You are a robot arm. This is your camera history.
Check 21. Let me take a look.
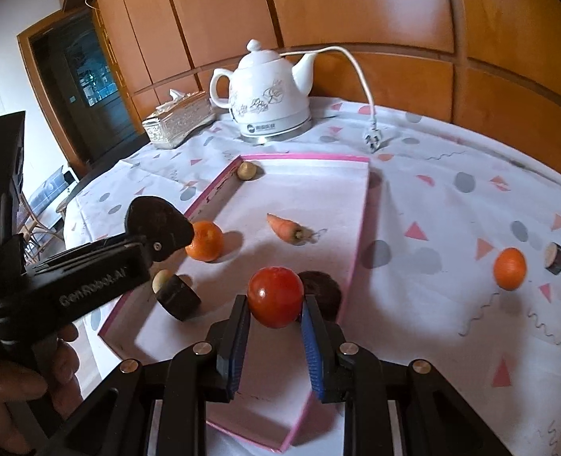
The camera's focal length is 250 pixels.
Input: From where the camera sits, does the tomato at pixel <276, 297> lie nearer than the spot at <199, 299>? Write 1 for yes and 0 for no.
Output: 1
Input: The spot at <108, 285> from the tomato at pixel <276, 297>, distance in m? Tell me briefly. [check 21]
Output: Best guess: 0.076 m.
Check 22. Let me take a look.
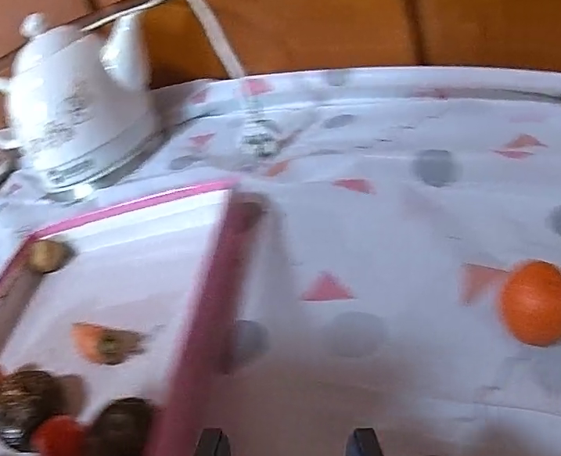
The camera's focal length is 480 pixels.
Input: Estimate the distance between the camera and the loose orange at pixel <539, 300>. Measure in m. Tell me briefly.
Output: 0.190 m, roughly.
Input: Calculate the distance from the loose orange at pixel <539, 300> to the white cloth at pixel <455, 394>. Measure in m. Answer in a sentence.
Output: I get 0.056 m.
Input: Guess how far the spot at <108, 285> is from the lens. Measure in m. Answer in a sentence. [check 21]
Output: I'd estimate 0.081 m.
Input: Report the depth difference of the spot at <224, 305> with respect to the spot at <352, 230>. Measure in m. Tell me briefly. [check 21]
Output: -0.035 m.
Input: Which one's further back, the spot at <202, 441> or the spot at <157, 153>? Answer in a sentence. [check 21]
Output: That's the spot at <157, 153>.
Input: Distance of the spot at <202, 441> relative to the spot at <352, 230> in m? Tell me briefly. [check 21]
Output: ~0.221 m
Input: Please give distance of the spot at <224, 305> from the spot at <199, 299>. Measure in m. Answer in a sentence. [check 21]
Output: That's roughly 0.024 m.
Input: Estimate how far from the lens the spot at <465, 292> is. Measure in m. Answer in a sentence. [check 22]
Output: It's 0.238 m away.
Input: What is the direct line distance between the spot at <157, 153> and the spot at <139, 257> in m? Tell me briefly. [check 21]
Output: Just about 0.585 m.
